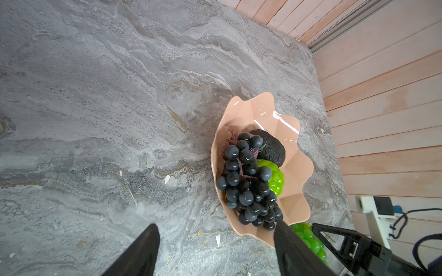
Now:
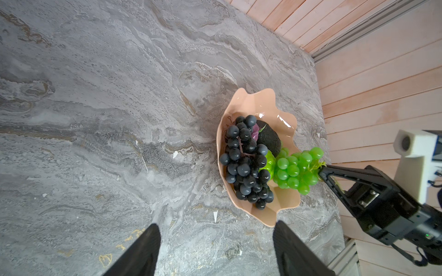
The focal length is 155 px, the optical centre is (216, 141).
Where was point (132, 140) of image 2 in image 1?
[115, 172]
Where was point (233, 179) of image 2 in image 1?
[234, 204]
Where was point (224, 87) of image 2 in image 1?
[217, 95]
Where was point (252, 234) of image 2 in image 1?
[260, 252]
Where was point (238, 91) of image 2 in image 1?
[233, 99]
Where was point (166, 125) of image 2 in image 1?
[154, 147]
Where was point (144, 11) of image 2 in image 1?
[118, 21]
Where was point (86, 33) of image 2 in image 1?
[49, 55]
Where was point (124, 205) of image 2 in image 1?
[111, 249]
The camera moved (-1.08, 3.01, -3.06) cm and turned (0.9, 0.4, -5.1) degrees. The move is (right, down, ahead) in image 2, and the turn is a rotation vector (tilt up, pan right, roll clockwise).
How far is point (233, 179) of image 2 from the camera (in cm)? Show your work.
Same point in image 1: (234, 204)
Lens distortion: small, but non-square pixels can throw off triangulation
Depth: about 23.6 cm
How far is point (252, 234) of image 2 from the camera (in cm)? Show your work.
Same point in image 1: (260, 252)
Lens distortion: small, but non-square pixels can throw off triangulation
Depth: about 33.2 cm
